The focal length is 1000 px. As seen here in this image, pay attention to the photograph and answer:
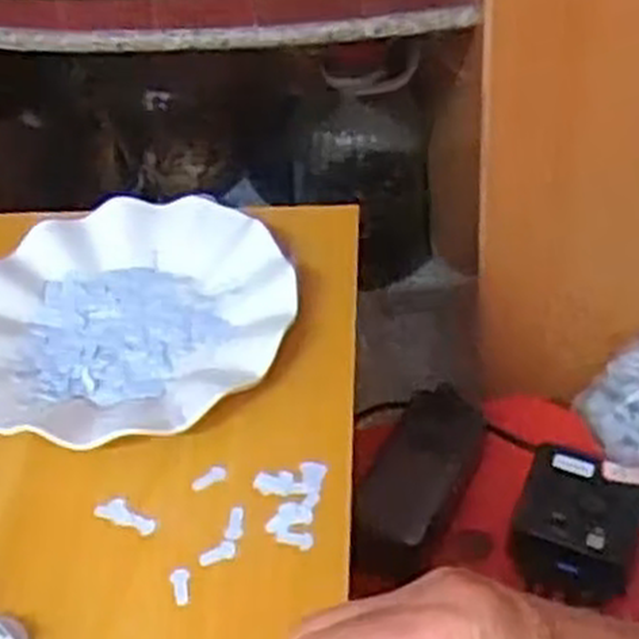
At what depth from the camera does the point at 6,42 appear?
767 mm

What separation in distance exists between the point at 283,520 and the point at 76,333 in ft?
0.555

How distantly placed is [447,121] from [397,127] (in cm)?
5.5

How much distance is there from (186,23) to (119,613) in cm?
45.1

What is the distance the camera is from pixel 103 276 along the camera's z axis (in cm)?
58.7

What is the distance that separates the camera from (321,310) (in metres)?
0.549

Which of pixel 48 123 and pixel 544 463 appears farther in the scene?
pixel 48 123

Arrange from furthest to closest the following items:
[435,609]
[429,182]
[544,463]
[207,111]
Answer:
[207,111] → [429,182] → [544,463] → [435,609]

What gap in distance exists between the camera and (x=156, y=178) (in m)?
1.363

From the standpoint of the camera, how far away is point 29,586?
1.479 feet

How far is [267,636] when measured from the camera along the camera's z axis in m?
0.430

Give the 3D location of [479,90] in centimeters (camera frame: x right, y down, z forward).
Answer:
(16.7, -23.9, 102.7)

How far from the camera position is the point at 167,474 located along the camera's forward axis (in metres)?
0.484

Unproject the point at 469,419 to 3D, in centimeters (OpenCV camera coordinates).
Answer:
(11.0, 7.2, 76.4)

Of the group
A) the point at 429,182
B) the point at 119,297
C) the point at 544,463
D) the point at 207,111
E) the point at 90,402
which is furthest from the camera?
the point at 207,111

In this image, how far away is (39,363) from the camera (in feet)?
1.749

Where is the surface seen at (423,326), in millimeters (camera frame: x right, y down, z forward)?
(121, 7, 1197)

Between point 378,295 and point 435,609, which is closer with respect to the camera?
point 435,609

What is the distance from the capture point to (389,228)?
117.1 centimetres

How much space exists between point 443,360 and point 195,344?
724 mm

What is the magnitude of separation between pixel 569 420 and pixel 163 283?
0.377m

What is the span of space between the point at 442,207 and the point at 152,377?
699mm

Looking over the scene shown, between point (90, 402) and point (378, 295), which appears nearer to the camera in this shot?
point (90, 402)
